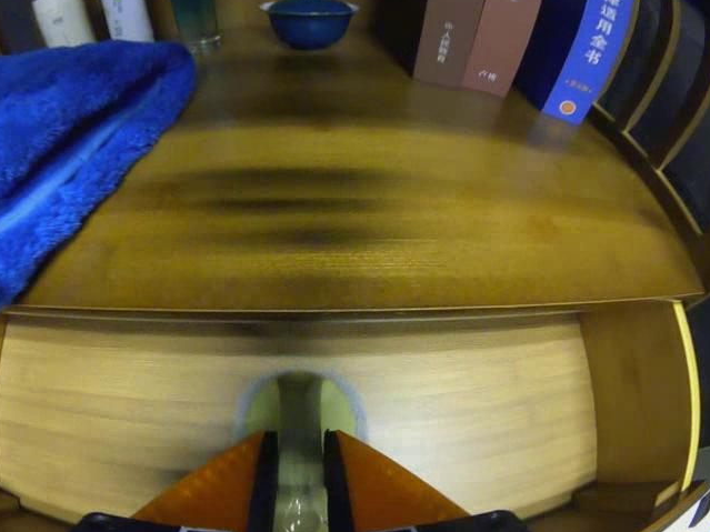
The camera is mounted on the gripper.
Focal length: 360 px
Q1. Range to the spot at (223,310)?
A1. 12.0 cm

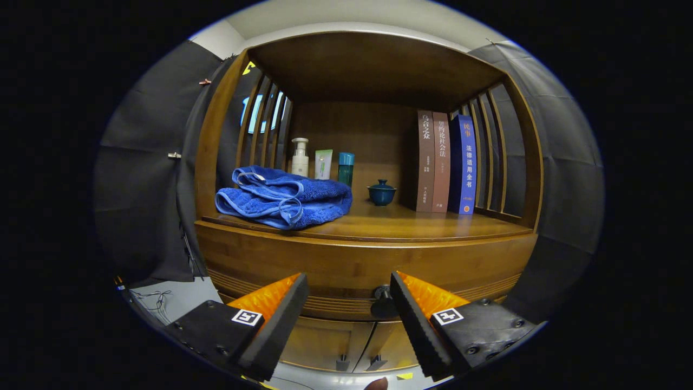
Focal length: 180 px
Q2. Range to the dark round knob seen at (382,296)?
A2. 16.2 cm

